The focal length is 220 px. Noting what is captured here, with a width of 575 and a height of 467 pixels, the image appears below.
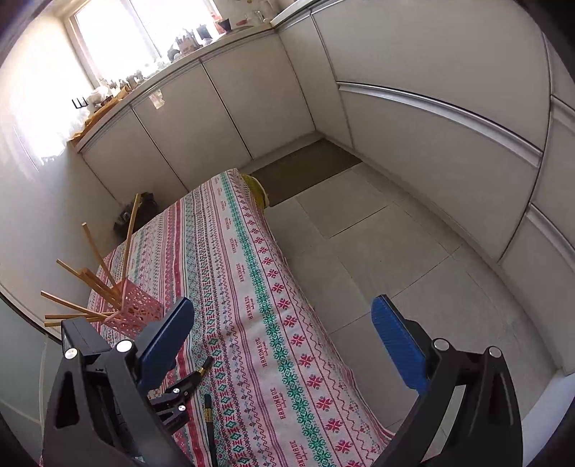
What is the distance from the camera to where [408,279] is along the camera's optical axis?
0.545 meters

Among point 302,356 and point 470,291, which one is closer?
point 302,356

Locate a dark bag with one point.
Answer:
(140,212)

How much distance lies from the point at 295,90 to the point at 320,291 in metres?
0.990

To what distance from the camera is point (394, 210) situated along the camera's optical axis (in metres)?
0.712

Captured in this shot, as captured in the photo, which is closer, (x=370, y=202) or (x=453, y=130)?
(x=453, y=130)

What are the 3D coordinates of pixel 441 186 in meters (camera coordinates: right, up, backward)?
(0.438, 0.145, -0.488)

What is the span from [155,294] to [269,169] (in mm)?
971

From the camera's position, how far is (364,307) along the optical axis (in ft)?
1.806

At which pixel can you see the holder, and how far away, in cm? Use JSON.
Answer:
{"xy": [138, 310], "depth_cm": 29.6}

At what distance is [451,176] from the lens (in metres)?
0.426

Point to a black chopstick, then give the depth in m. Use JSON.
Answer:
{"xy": [207, 416], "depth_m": 0.205}

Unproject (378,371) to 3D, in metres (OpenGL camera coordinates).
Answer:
(0.230, -0.322, -0.429)

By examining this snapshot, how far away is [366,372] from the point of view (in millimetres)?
440

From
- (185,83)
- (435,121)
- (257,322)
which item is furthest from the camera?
(185,83)

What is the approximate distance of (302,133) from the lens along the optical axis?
1156 millimetres

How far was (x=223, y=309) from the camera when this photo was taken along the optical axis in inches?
12.50

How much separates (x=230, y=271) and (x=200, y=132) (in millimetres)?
909

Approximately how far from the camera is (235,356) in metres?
0.261

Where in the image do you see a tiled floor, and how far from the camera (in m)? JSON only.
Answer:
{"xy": [377, 234], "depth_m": 0.683}

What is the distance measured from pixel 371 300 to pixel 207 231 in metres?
0.454
